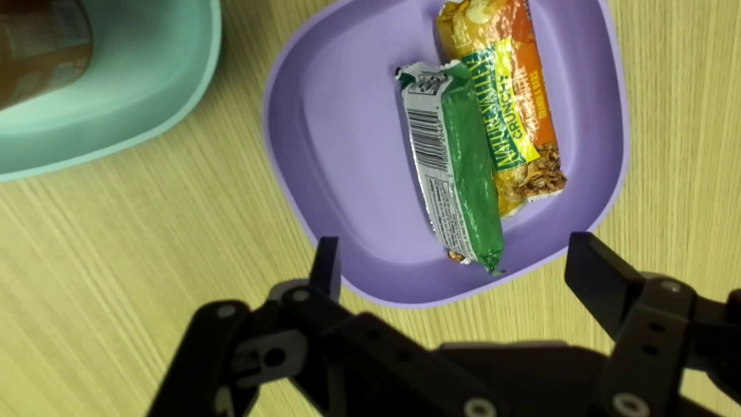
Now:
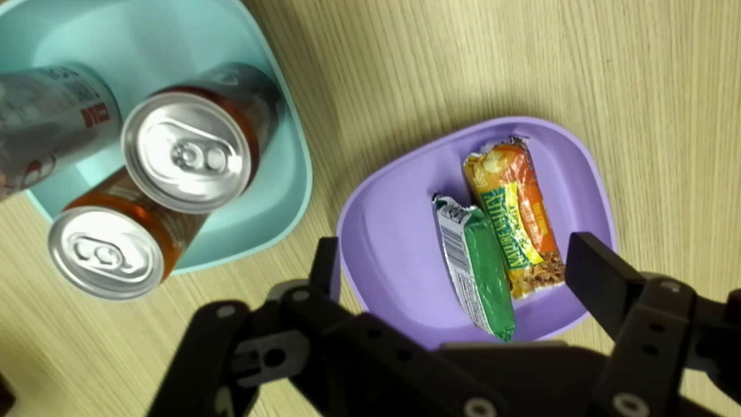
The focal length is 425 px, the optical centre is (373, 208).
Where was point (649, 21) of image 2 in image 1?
out of view
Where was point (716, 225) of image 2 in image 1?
[730, 122]
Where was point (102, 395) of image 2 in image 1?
out of view
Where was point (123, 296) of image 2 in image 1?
out of view
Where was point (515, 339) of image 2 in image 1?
[503, 266]
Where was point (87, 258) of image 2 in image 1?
out of view
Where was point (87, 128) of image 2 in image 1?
out of view
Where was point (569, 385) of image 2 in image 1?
on the gripper
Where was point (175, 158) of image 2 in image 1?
out of view
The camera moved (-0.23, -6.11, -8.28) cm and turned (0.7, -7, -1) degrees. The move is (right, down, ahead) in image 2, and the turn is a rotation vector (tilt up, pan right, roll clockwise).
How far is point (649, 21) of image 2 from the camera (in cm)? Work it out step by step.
Match in image 1: out of view, so can't triangulate
Depth ≈ 26.8 cm
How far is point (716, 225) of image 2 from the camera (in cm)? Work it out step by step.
Match in image 1: (730, 122)
Lens distortion: small
Without the rotation = (730, 122) rotated by (-0.7, 7, 1) degrees = (830, 125)
Disparity in x = 830 − 716 = 114 px
Pixels from centre = 830 − 373 = 457 px
Depth = (focal length × move right − pixels from centre × move ahead) / disparity = (425 × (-0.23) − 457 × (-8.28)) / 114 = (-97.75 − (-3783.96)) / 114 = 3686.21 / 114 = 32.3 cm
